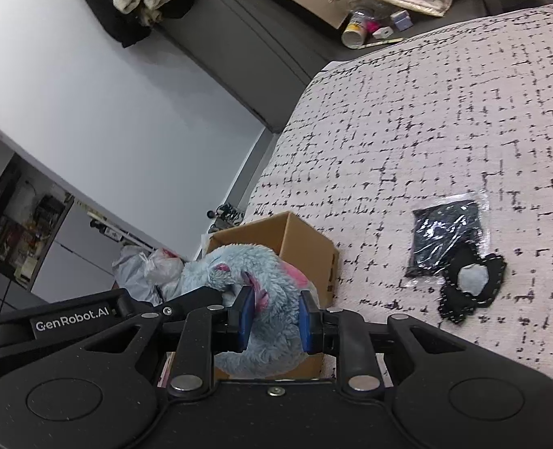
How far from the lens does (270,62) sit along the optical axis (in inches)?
51.60

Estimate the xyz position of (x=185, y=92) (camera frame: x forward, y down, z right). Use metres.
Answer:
(1.442, -0.694, -0.481)

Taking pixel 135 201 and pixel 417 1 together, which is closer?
pixel 417 1

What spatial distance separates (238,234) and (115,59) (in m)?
1.351

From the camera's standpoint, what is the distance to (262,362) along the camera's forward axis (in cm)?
13.3

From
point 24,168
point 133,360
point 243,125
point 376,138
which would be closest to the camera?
point 133,360

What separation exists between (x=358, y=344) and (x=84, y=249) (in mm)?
2587

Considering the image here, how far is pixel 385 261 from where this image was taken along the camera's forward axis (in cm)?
31.0

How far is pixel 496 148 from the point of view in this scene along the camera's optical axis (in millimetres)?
263

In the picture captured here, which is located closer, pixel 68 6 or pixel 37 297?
pixel 68 6

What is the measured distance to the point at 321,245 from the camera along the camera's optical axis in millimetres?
335

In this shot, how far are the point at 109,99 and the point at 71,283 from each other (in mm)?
1627

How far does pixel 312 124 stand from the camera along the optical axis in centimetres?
56.9

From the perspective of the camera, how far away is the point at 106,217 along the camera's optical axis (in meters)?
1.355

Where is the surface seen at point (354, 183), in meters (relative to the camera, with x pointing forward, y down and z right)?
(0.404, -0.056, 0.107)

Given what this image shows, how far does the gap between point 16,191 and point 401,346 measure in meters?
3.168

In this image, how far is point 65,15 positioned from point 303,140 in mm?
1435

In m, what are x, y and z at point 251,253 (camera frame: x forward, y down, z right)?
(0.162, 0.015, -0.013)

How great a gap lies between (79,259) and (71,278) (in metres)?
0.176

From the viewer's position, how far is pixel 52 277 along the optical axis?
6.278 ft

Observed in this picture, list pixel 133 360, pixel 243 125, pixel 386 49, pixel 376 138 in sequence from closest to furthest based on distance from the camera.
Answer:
pixel 133 360 → pixel 376 138 → pixel 386 49 → pixel 243 125

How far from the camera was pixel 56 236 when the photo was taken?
1953 millimetres
